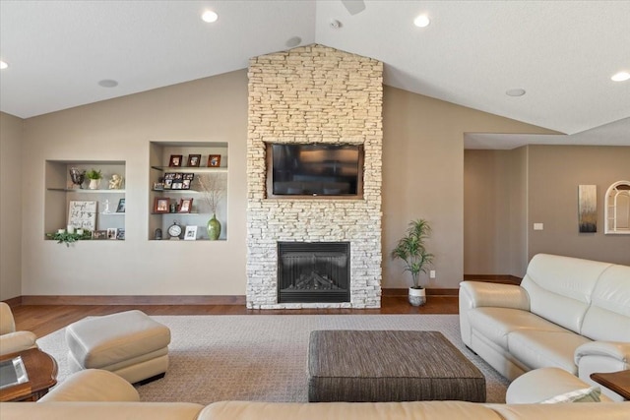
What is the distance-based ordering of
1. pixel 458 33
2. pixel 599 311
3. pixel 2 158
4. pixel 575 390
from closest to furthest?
pixel 575 390 → pixel 599 311 → pixel 458 33 → pixel 2 158

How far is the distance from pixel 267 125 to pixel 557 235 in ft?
18.2

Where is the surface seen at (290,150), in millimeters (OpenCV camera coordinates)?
(-351, -873, 4406)

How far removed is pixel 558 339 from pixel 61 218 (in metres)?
6.29

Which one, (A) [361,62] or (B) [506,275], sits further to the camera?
(B) [506,275]

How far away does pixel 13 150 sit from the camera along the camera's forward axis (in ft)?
14.1

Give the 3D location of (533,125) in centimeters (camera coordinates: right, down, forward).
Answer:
(353, -137, 490)

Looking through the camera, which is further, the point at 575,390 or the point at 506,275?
the point at 506,275

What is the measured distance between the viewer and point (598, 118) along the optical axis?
4266mm

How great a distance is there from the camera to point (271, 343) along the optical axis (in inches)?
121

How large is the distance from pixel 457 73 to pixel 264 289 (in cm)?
393

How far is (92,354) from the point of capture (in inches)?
81.7

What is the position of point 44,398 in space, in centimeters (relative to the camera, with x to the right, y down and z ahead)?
(-105, 74, 118)

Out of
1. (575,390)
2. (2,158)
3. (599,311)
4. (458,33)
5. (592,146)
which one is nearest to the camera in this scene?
(575,390)

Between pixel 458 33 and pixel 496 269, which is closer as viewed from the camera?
pixel 458 33

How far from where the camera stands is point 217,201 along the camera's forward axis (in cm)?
495

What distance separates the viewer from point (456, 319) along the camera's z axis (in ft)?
12.6

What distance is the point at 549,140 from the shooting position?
528cm

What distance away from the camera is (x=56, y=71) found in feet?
12.0

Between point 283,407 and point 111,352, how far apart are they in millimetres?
1948

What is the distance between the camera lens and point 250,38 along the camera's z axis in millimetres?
3891

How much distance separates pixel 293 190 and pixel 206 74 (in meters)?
2.17

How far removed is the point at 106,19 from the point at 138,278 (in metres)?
3.30
